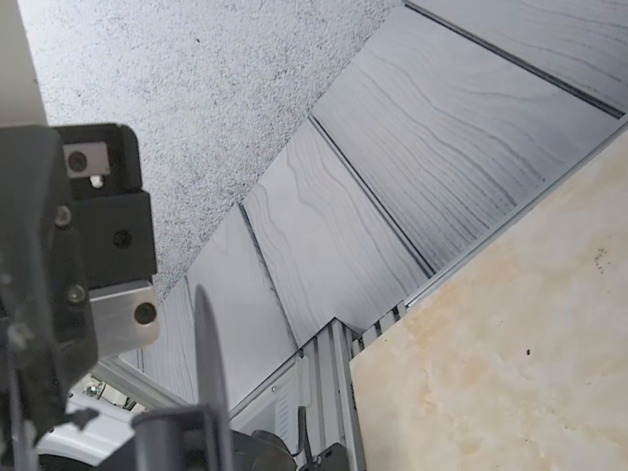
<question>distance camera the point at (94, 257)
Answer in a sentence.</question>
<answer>In camera coordinates, the point at (94, 257) has a depth of 0.137 metres.</answer>
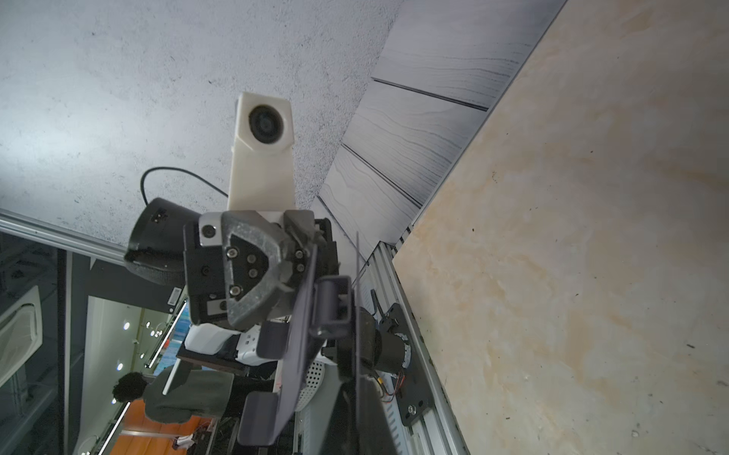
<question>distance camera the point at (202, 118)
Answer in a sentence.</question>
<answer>In camera coordinates, the point at (202, 118) has a depth of 0.499 metres.</answer>
